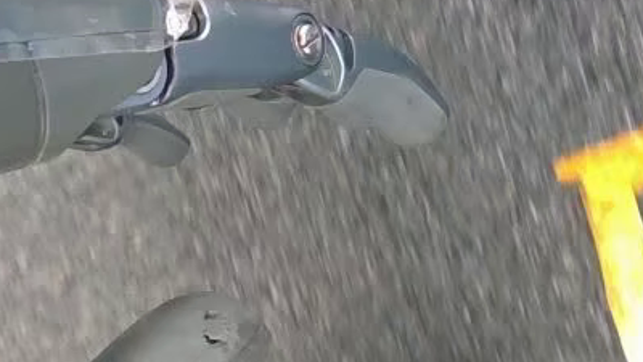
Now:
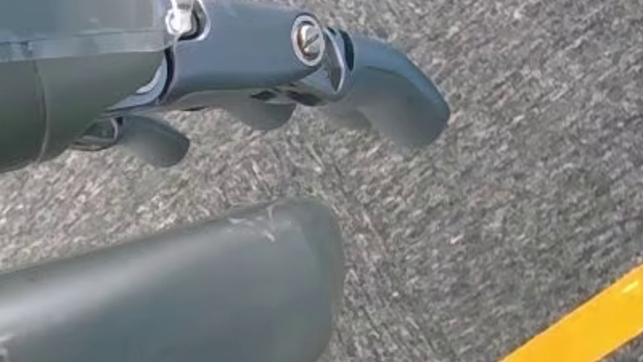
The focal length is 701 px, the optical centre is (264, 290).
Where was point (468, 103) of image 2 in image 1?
out of view
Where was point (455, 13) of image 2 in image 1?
out of view
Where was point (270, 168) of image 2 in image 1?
out of view
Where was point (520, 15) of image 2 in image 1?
out of view
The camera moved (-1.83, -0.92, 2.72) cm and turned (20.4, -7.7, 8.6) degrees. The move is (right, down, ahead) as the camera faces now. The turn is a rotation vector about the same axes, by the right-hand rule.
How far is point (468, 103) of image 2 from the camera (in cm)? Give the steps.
Match in image 1: out of view, so can't triangulate
Depth ≈ 41.9 cm
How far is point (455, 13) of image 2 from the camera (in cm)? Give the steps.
Match in image 1: out of view, so can't triangulate
Depth ≈ 42.7 cm
